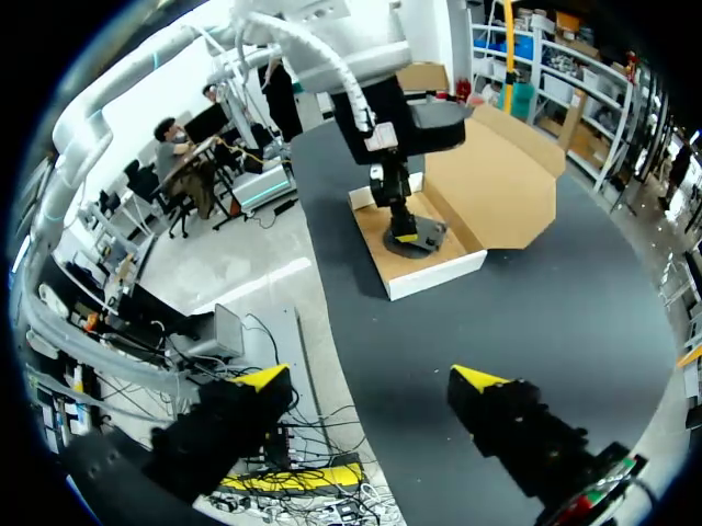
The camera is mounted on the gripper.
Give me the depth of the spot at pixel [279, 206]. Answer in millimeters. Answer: about 1672 millimeters
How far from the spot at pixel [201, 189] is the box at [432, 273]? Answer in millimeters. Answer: about 2264 millimeters
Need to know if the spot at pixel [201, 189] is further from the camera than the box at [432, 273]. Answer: yes
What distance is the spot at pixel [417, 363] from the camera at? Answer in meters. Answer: about 0.262 meters
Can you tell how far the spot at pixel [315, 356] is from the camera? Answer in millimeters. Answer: about 1047 millimeters
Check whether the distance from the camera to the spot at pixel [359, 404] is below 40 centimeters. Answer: yes
